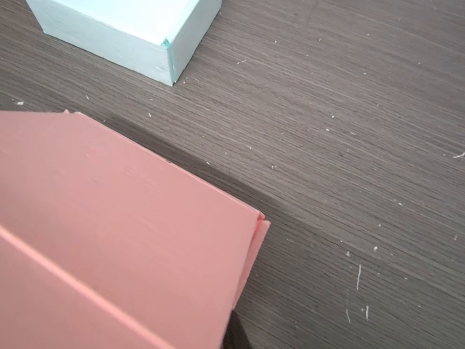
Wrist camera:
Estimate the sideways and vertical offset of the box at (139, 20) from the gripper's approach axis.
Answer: left by 5.3 cm; up by 11.5 cm
